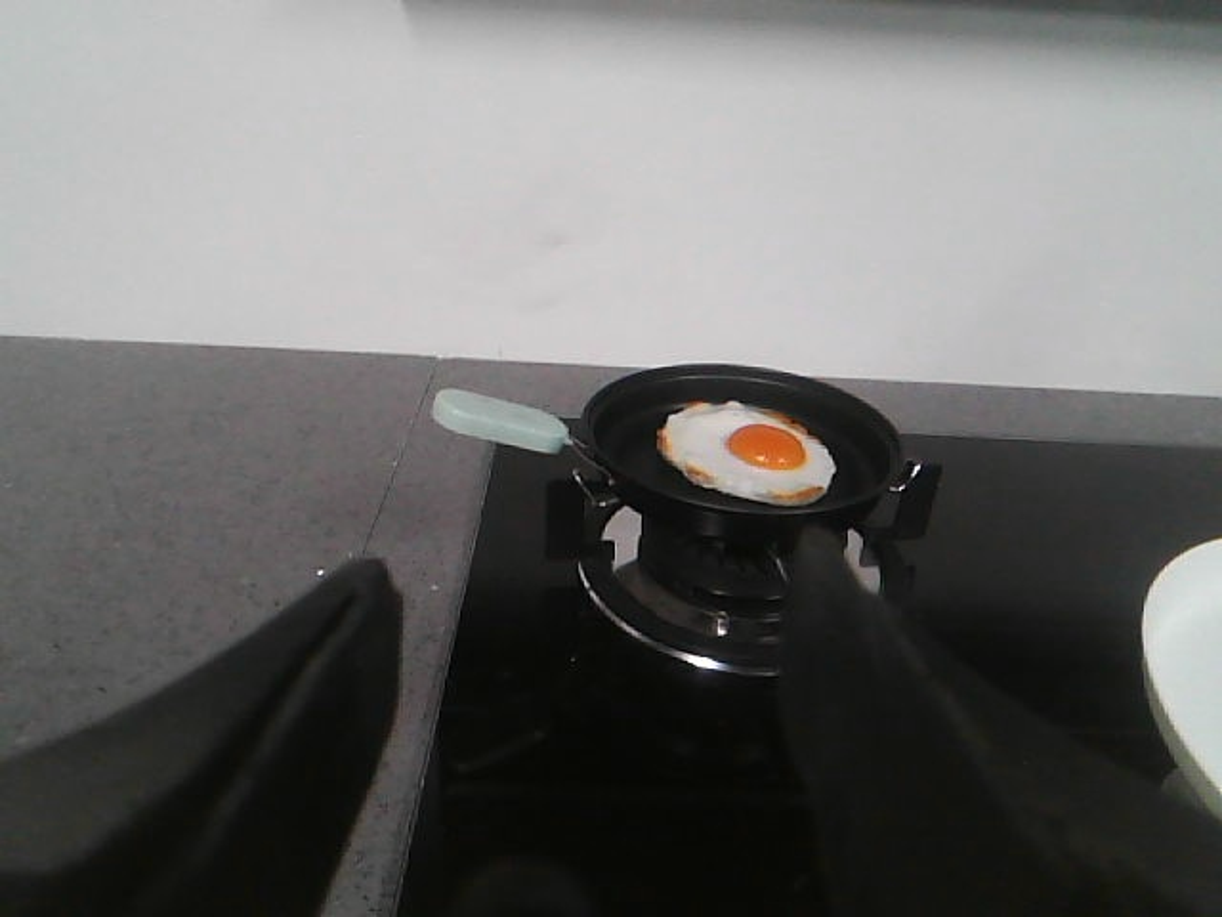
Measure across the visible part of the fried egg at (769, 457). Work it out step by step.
Real span ≈ 9.4 cm
Endpoints: (660, 429), (834, 474)
Apparent span = √((834 - 660)² + (474 - 429)²) = 180 px
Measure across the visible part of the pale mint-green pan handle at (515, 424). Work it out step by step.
Real span ≈ 6.4 cm
Endpoints: (434, 405), (569, 438)
Apparent span = √((569 - 434)² + (438 - 405)²) = 139 px
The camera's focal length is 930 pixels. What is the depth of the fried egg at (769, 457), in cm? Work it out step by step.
Depth = focal length · real span / apparent span = 930 · 9.4 / 180 = 48.6 cm
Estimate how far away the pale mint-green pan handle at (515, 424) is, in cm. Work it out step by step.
Depth = focal length · real span / apparent span = 930 · 6.4 / 139 = 42.8 cm
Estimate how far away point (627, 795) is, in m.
0.38
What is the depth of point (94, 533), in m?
0.52
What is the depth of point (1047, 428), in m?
0.70
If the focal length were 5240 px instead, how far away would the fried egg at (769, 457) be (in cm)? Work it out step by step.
Depth = focal length · real span / apparent span = 5240 · 9.4 / 180 = 273.6 cm
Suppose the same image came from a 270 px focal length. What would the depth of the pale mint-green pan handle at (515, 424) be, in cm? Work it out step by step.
Depth = focal length · real span / apparent span = 270 · 6.4 / 139 = 12.4 cm
